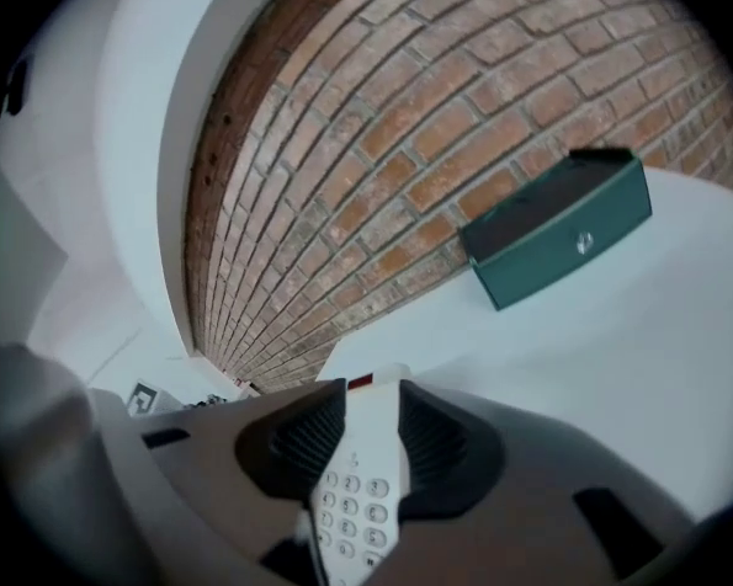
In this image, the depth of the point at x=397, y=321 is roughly 40.6 cm.
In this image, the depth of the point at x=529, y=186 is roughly 21.0 cm.
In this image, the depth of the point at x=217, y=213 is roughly 47.2 cm.
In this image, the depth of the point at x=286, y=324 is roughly 65.0 cm.
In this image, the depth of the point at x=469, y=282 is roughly 30.4 cm.
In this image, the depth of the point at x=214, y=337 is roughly 116.5 cm.
